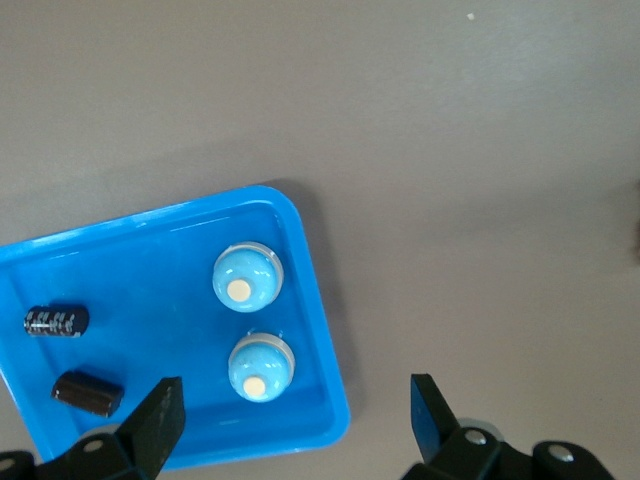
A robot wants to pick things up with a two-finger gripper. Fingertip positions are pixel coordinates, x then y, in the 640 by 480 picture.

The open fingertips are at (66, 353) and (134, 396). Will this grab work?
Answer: No

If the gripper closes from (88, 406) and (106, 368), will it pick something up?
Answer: Yes

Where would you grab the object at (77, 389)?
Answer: [[58, 369], [129, 404]]

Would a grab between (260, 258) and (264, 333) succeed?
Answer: No

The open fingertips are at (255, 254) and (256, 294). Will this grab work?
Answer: No

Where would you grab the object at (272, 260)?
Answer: [[211, 247], [287, 300]]

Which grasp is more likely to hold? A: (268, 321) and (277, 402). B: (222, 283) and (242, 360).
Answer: A

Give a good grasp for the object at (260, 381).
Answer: [[221, 347], [303, 377]]

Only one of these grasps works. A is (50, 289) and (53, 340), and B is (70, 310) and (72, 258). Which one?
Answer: A

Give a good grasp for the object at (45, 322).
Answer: [[63, 290], [64, 340]]

